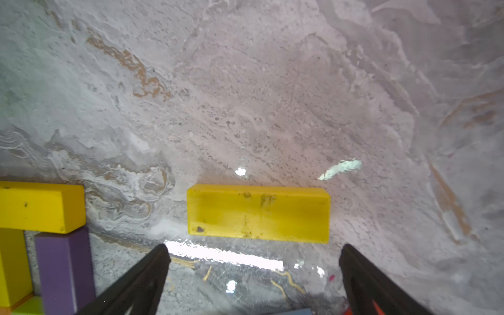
left-right and up-down from the gripper's centerline to the small yellow block located at [258, 213]: 0.1 inches to the right, 0.3 inches up
fingertip plane to the small yellow block located at [258, 213]: 0.8 inches
